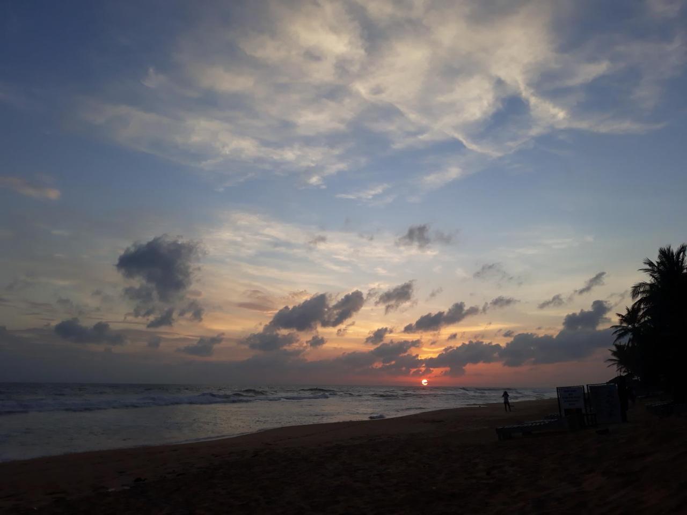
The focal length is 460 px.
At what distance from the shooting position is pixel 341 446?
1739cm

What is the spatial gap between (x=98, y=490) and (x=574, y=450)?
1159 centimetres

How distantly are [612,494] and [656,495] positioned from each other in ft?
2.70

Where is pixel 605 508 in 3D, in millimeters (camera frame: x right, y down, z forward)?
(3667, 3517, 6492)

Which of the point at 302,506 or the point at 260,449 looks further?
the point at 260,449

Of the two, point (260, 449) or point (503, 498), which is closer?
point (503, 498)

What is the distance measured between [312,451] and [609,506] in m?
11.5

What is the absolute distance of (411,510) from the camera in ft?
26.8

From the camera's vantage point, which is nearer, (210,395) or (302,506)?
(302,506)

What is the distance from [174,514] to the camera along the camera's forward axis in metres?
9.02

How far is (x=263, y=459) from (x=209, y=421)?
16.5 m

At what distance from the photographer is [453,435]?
18875 mm

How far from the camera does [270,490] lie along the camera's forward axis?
1067 centimetres

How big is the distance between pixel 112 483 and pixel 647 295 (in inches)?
1232

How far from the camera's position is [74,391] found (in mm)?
75125

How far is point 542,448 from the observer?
40.4 ft

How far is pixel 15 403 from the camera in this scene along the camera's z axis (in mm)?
40062

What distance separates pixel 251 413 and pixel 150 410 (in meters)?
8.80

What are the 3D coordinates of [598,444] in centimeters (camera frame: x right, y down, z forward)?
(602, 441, 1095)

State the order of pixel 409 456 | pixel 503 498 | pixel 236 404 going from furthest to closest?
pixel 236 404 → pixel 409 456 → pixel 503 498

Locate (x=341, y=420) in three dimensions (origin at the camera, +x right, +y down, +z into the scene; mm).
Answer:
(-127, 11084, 31484)

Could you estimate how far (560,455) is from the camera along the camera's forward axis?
10.9 meters

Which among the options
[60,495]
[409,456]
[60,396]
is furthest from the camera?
[60,396]
